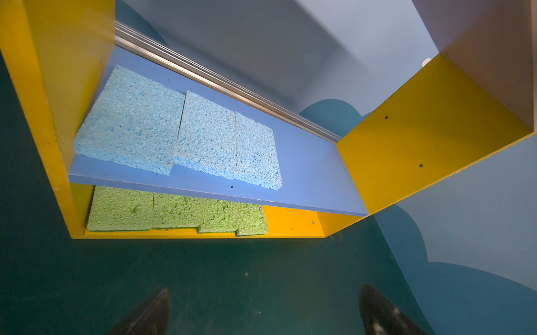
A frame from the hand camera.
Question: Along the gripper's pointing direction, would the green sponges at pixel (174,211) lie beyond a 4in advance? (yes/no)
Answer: yes

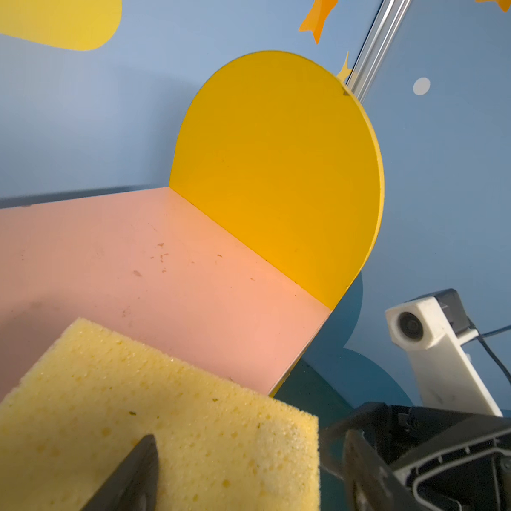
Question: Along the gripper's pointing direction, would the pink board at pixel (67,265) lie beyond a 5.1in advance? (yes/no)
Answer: no

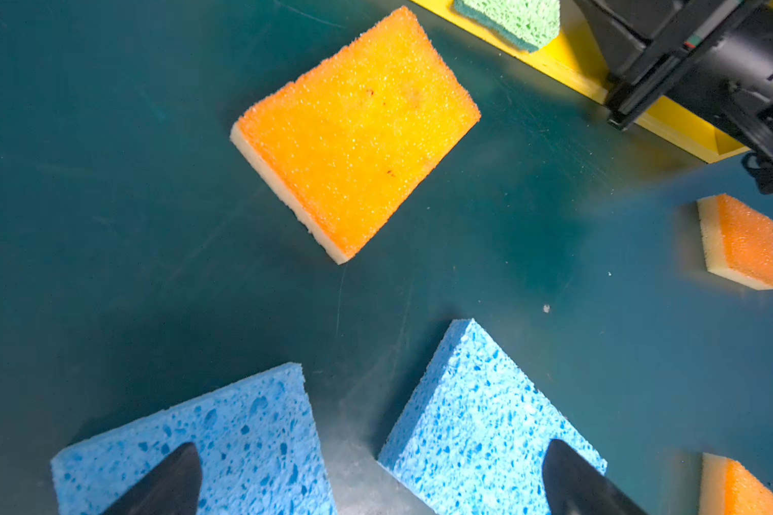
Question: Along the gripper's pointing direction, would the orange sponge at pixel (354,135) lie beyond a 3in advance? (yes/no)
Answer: yes

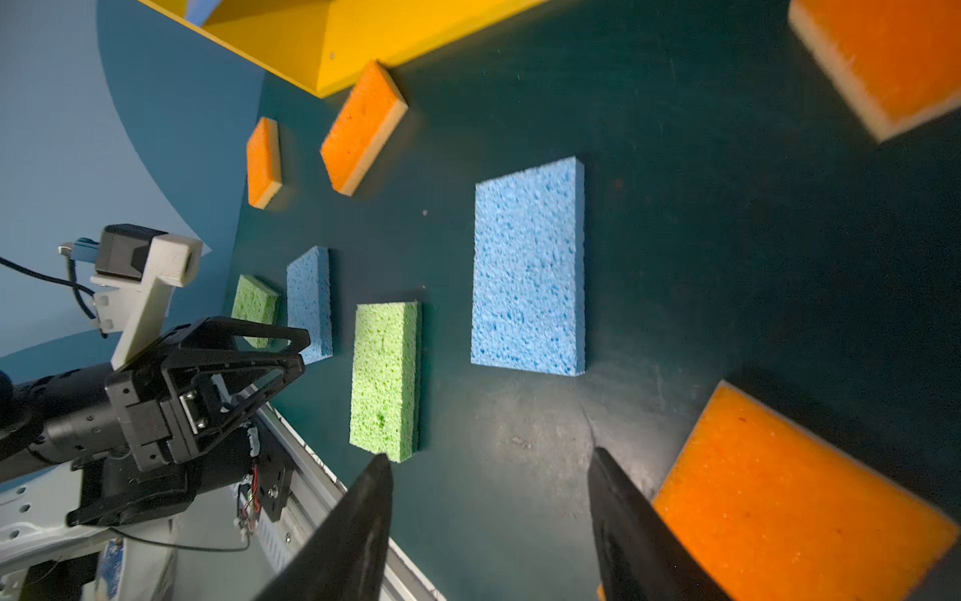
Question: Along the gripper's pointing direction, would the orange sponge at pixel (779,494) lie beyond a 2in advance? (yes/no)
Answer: no

